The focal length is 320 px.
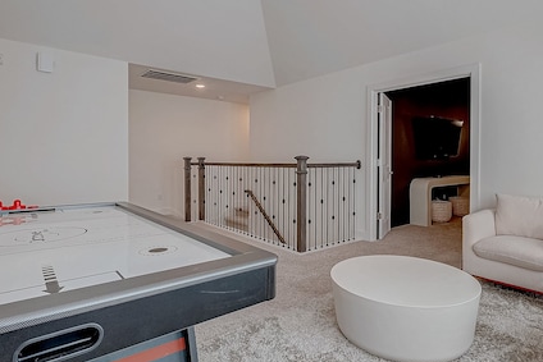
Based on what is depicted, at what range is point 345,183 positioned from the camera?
4.33 m

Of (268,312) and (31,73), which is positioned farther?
(31,73)

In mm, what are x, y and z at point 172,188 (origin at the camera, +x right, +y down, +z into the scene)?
(-1806, 114, 6175)

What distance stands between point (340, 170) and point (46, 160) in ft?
11.1

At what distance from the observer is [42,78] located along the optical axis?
3.53 metres

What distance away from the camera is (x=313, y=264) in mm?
3325

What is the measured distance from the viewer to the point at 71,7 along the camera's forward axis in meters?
3.22

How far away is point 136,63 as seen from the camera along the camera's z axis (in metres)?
3.98

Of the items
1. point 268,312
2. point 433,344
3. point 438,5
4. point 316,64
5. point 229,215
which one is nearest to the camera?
point 433,344

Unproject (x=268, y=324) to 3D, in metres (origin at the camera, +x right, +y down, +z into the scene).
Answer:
(-0.01, 0.91, 2.15)

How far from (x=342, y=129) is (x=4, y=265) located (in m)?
3.86

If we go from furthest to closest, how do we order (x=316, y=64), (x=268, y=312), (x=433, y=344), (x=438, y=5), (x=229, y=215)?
(x=229, y=215) → (x=316, y=64) → (x=438, y=5) → (x=268, y=312) → (x=433, y=344)

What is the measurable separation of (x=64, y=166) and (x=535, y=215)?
4.60 meters

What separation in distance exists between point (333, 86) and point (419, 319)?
11.3ft

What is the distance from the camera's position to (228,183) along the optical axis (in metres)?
5.50

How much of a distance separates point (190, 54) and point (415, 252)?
367 cm

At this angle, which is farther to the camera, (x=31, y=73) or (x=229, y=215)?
(x=229, y=215)

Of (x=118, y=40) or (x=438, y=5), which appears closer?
(x=438, y=5)

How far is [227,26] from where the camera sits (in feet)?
13.0

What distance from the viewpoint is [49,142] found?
11.8ft

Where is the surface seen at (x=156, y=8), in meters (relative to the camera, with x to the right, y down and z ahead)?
(-1.22, -1.88, 3.48)

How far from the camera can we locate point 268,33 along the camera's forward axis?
14.0ft

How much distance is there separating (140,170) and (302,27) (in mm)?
3721
